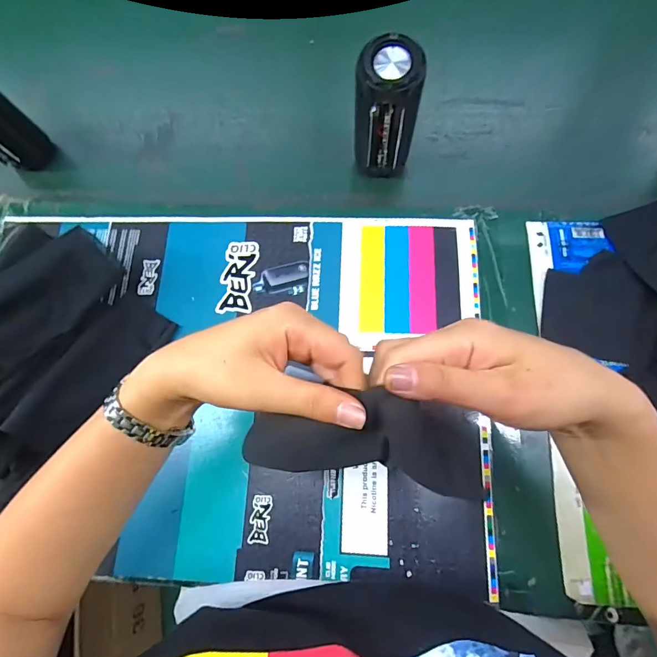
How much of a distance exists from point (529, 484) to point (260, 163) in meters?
0.46

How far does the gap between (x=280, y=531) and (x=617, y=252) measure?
1.455 ft

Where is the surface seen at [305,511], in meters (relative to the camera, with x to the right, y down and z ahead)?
(-0.022, 0.172, 0.380)

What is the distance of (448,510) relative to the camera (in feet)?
1.21

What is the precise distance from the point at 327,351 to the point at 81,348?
0.29m

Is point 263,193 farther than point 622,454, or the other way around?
point 263,193

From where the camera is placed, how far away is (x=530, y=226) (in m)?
0.45

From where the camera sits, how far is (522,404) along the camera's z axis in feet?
0.68

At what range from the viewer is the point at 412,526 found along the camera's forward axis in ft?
1.20

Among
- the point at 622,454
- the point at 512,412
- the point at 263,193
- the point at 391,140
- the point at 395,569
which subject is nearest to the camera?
the point at 512,412

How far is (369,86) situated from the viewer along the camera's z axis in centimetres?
36.2

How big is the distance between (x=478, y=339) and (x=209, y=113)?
0.48 meters

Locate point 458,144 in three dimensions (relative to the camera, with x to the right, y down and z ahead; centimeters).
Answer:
(16.0, -22.5, 49.4)

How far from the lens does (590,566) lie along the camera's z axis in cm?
35.2

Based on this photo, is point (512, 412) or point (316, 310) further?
point (316, 310)

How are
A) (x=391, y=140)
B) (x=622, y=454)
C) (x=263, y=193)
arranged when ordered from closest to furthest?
(x=622, y=454) → (x=391, y=140) → (x=263, y=193)

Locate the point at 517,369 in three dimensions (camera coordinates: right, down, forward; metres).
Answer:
(0.098, 0.021, 0.211)

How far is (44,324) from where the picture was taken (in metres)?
0.38

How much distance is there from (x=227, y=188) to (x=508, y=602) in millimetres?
511

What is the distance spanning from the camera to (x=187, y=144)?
0.51m

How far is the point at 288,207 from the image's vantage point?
0.48 meters

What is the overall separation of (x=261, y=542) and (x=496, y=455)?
0.771 ft
